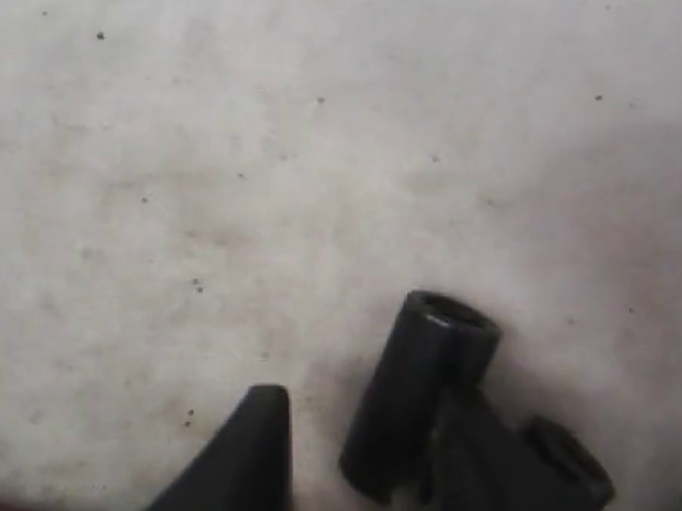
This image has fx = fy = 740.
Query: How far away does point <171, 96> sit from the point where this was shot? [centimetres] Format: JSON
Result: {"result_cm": 13.6}
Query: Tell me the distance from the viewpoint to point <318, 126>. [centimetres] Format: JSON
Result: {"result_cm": 13.3}
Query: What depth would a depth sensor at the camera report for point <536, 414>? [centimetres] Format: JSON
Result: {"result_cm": 13.5}
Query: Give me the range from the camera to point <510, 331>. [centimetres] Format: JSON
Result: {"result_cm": 13.5}
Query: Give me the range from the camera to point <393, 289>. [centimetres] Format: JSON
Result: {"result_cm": 13.6}
